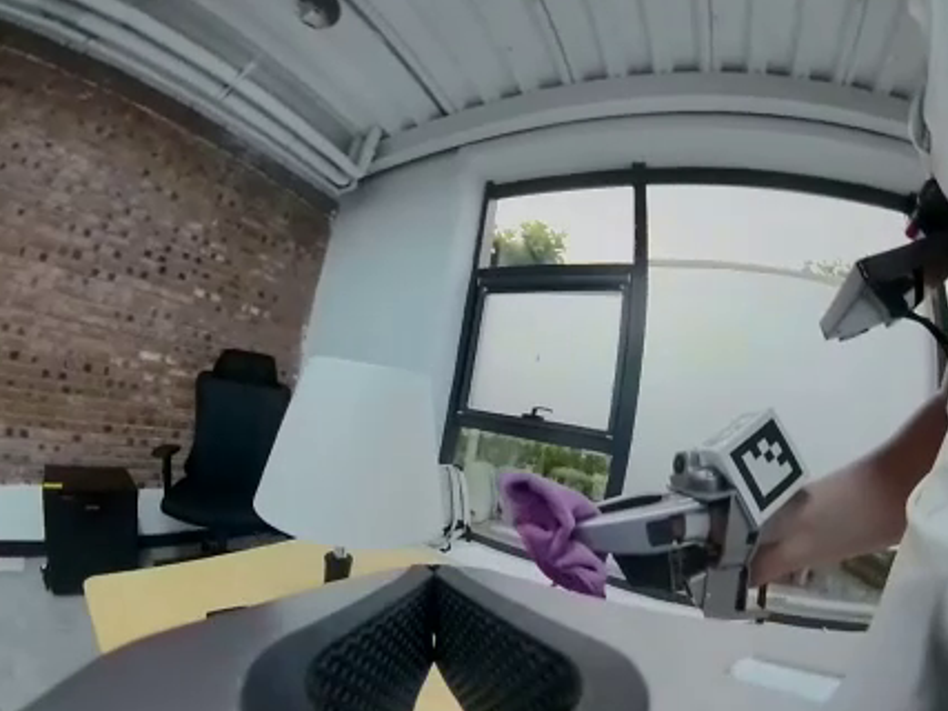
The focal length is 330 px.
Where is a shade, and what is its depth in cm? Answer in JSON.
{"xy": [351, 454], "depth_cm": 30.5}
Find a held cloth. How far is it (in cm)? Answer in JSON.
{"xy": [551, 525], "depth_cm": 22.0}
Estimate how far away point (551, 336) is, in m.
1.68
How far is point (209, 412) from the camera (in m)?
1.54
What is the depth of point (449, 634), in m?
0.09
